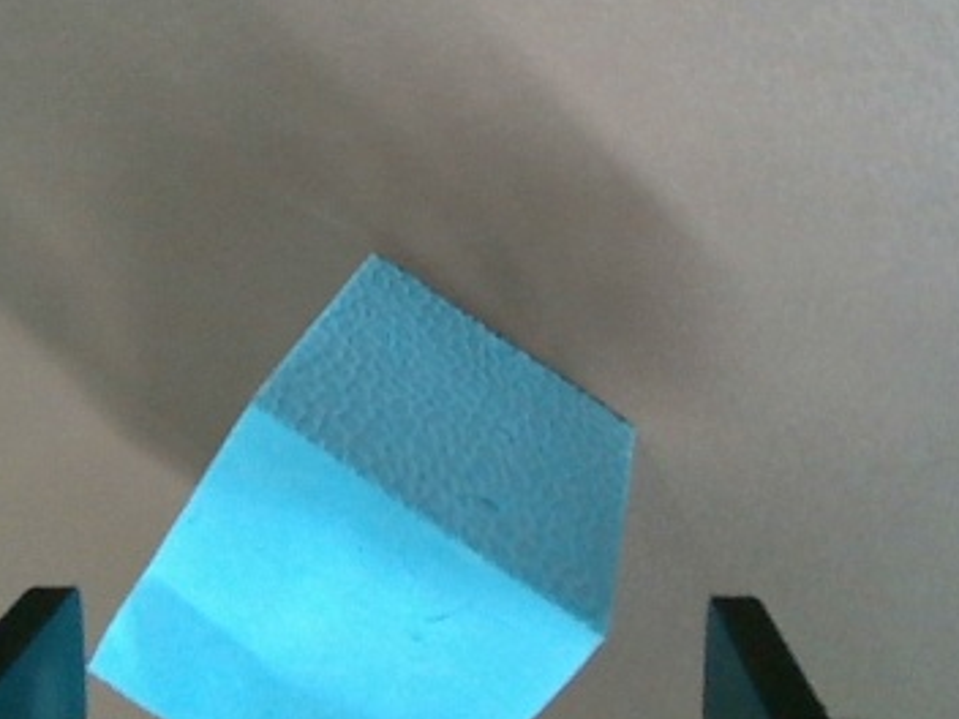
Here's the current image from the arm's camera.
- Move the jaws to point at the light blue block: how far each way, in centimeters? Just the number. Use signs: + is left and down.
= [0.1, -1.9]
